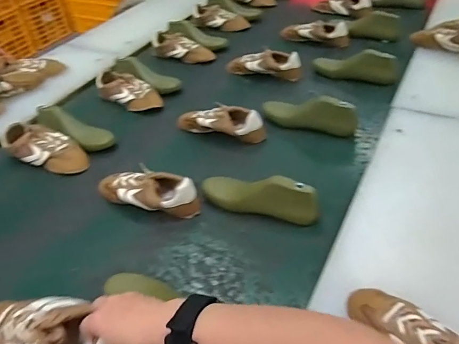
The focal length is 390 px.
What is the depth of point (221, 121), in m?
0.899
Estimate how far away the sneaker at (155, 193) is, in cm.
77.6
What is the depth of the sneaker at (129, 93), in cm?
108.2
